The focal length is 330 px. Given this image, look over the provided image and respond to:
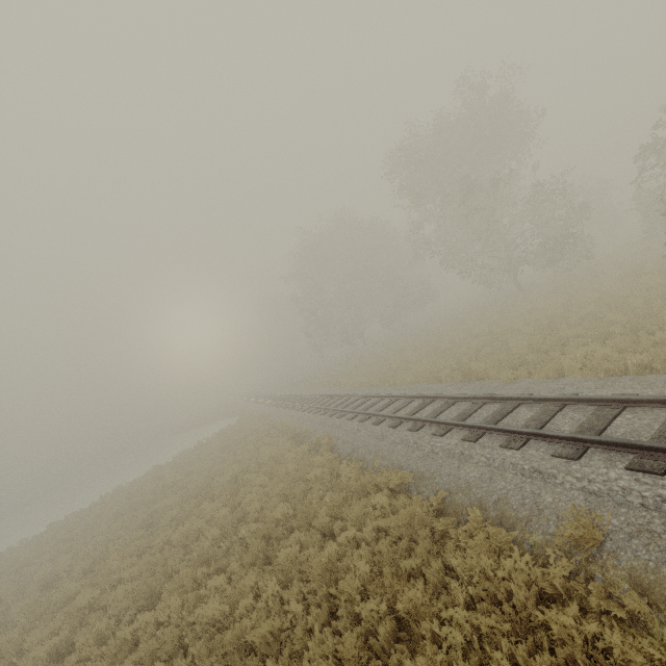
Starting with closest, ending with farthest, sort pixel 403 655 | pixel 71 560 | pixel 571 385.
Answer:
pixel 403 655 < pixel 571 385 < pixel 71 560

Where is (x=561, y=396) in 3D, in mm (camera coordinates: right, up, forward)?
(5498, -1541, 8016)

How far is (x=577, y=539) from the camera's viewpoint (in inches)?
177

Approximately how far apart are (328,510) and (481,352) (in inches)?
439

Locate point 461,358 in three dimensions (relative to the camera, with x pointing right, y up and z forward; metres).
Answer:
(6.99, -1.39, 18.11)

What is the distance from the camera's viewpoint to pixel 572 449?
635 cm

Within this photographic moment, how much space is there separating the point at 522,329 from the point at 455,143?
1742 cm

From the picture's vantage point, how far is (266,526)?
391 inches

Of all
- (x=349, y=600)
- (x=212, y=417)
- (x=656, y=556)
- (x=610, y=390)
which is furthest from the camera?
(x=212, y=417)

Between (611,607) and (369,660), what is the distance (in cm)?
338

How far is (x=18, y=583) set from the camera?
52.7ft

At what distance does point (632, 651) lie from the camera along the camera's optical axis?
3.39m

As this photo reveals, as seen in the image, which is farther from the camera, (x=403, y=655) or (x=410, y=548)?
(x=410, y=548)

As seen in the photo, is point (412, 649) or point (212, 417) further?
point (212, 417)

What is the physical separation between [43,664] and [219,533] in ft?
15.7

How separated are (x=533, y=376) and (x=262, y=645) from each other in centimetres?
1065

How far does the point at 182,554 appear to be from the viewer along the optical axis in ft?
35.4

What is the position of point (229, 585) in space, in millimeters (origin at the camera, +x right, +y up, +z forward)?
(-2421, -5900, 7785)

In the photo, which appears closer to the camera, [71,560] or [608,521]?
[608,521]

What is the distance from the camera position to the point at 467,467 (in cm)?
771

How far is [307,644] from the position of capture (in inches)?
223

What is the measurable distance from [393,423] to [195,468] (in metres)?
15.5
